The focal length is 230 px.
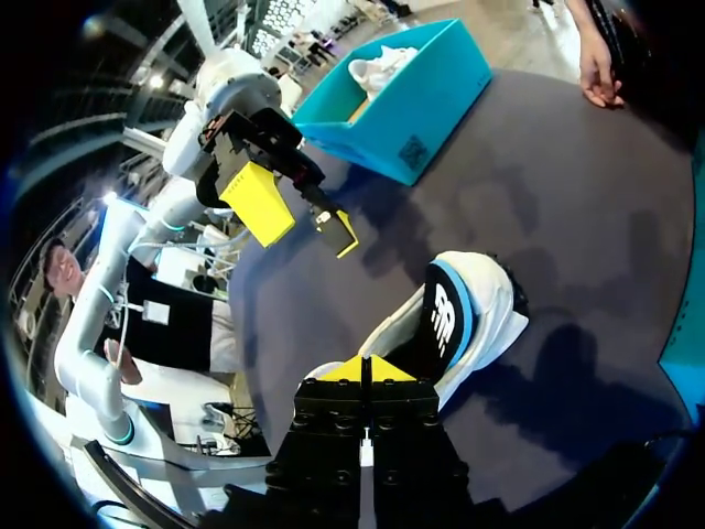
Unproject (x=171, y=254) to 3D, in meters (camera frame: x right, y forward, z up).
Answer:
(-3.275, 2.830, 0.283)

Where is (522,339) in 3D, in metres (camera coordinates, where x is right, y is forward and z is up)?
(0.154, 0.187, -0.069)

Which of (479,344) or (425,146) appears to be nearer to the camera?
(479,344)

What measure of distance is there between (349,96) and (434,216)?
0.475 metres

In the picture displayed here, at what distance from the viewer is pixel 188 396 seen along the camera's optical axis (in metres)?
1.852

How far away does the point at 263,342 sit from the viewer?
518 millimetres

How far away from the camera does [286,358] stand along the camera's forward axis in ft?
1.425

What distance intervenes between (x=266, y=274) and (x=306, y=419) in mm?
600

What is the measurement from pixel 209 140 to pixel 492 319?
24.0cm

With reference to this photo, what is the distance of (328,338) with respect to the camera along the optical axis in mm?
368

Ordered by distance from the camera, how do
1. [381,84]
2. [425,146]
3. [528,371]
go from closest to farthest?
[528,371] < [425,146] < [381,84]

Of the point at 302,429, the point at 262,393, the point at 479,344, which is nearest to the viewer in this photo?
the point at 302,429

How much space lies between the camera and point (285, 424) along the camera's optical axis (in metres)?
0.384

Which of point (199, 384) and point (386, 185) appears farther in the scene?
point (199, 384)

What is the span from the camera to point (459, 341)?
0.138 m

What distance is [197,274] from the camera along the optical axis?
2.947 m

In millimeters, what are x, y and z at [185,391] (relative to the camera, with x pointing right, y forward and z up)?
(-2197, 1857, -1455)

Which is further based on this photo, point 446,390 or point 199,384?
point 199,384

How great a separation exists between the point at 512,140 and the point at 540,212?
12.1cm

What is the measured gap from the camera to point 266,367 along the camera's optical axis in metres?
0.484

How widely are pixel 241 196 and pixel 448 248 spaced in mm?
238

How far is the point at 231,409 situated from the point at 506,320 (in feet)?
7.741

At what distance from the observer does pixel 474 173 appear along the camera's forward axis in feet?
0.889
